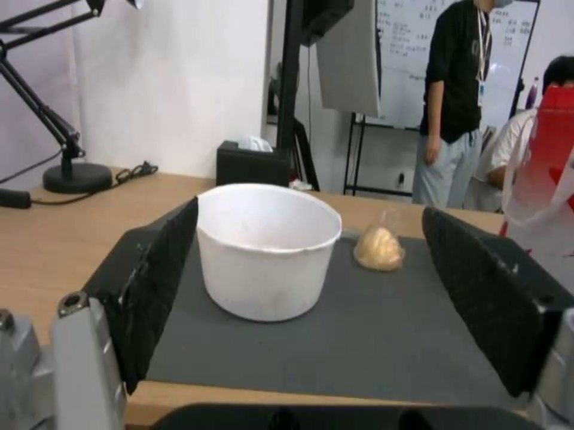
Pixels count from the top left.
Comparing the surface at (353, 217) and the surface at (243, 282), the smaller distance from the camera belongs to the surface at (243, 282).
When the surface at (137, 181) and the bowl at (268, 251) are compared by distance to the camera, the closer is the bowl at (268, 251).
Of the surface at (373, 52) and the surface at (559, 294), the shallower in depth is the surface at (559, 294).
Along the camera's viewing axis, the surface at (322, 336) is 38.5 cm out.
